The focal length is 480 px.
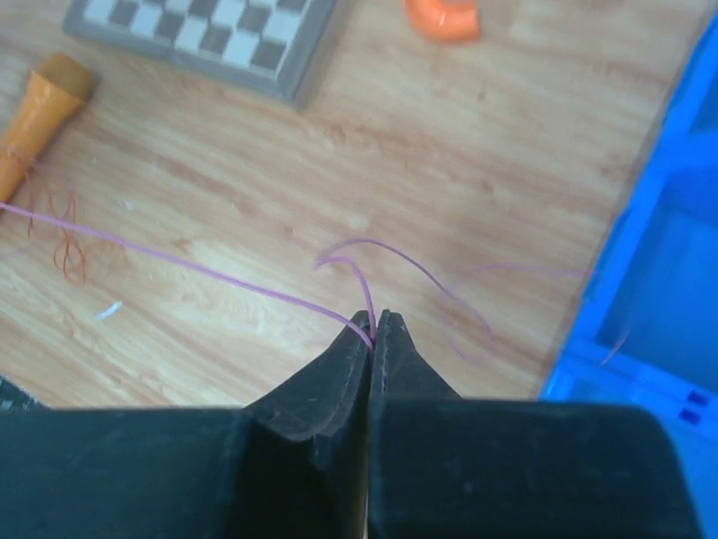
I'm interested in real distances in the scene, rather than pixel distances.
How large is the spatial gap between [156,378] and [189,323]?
0.196 ft

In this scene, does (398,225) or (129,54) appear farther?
(129,54)

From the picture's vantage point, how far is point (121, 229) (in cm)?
50.0

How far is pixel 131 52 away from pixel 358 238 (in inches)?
12.11

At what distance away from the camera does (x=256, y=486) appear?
0.146 ft

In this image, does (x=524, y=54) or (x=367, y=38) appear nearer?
(x=524, y=54)

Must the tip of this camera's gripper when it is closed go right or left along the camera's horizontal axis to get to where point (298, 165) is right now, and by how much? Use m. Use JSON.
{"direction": "left", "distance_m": 0.060}

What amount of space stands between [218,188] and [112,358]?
0.194 m

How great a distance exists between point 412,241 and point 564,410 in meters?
0.389

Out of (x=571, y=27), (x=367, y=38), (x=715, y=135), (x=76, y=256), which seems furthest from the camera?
(x=76, y=256)

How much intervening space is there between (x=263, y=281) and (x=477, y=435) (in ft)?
1.410

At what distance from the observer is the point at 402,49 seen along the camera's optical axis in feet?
1.469

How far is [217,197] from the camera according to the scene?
1.562ft

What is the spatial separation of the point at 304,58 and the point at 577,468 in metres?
0.468

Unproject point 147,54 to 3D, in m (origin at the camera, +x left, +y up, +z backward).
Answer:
(0.209, 0.214, -0.490)

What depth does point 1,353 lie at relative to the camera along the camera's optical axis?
515mm

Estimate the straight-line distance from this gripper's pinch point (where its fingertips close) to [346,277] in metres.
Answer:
0.282

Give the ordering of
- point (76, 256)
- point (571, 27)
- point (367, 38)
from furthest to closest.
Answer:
point (76, 256)
point (367, 38)
point (571, 27)

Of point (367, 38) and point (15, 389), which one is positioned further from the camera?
point (15, 389)

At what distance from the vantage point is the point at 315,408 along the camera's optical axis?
0.078m

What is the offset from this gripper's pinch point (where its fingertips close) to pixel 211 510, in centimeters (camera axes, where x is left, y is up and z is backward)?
(1.5, 0.0, 11.4)

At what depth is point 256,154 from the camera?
0.472 m

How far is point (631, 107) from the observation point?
1.269 ft

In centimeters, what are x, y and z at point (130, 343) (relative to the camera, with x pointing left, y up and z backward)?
(21.9, -7.1, -47.8)

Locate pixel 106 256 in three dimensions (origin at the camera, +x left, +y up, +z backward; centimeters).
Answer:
(25.3, 1.3, -49.9)

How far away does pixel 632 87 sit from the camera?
389mm

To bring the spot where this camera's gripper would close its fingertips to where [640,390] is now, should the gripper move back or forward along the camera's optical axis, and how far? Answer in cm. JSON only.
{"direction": "forward", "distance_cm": 10.9}
